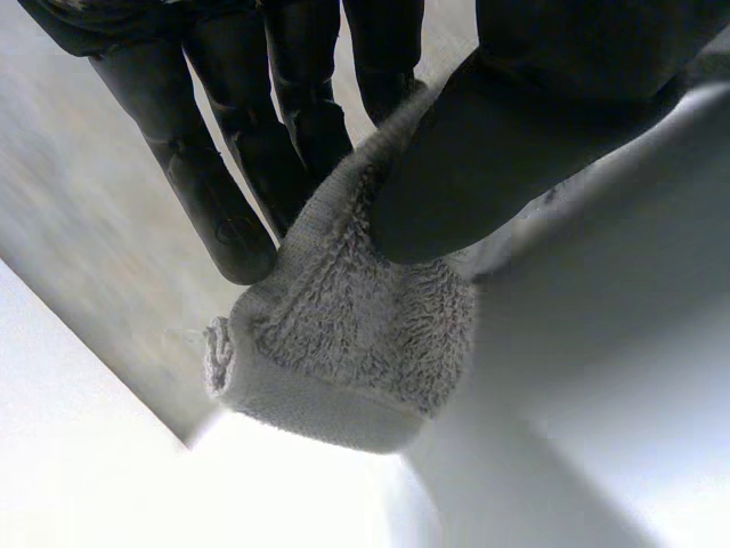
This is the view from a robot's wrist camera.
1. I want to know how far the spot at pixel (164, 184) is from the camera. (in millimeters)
552 mm
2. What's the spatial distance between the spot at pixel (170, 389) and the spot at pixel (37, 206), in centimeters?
28.1 cm
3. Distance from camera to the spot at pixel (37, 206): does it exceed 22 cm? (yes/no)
yes
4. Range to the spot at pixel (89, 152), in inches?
20.9 in
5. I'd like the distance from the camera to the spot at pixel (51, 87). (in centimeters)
51.4 cm
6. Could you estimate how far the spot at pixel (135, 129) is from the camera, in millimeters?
535 mm
